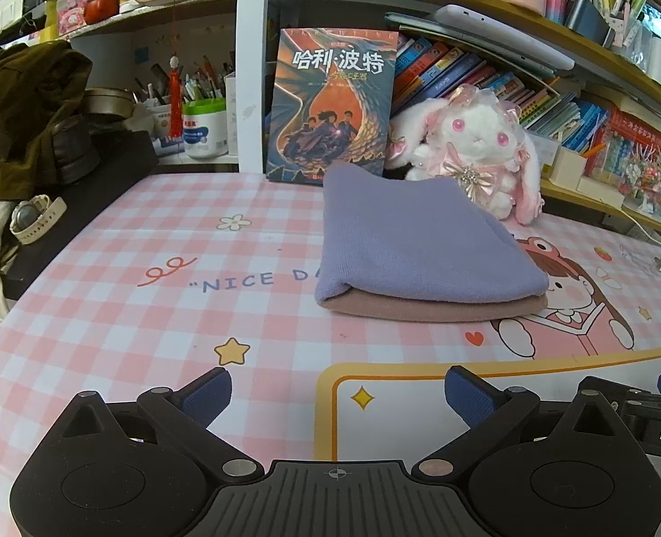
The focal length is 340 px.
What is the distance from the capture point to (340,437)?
0.590ft

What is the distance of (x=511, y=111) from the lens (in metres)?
0.369

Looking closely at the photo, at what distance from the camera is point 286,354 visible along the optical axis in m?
0.229

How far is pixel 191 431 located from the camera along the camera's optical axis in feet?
0.228

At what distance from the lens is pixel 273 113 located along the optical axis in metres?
0.428

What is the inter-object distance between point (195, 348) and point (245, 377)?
0.047 metres

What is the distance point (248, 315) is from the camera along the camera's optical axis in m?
0.257

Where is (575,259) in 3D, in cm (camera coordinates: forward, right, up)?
(37.1, 33.3, 1.7)

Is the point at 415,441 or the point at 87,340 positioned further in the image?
the point at 87,340

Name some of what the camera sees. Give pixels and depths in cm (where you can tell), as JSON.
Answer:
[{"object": "folded lilac cloth", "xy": [418, 243], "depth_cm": 26.7}, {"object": "folded dusty-pink cloth", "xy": [428, 308], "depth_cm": 25.0}, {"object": "watch", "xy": [32, 216]}, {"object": "pink checked desk mat", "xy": [126, 307], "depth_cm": 25.1}, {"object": "upright book", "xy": [331, 105], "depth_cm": 40.7}]

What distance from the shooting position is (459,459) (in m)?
0.059

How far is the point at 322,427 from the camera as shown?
184 mm

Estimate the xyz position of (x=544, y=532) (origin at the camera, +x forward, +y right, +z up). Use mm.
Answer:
(33, 35, -42)

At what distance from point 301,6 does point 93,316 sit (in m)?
0.658

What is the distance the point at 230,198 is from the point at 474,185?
320mm

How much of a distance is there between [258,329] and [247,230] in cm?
14.8

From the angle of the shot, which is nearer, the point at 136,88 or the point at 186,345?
the point at 186,345

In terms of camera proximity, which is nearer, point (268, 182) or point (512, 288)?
point (512, 288)
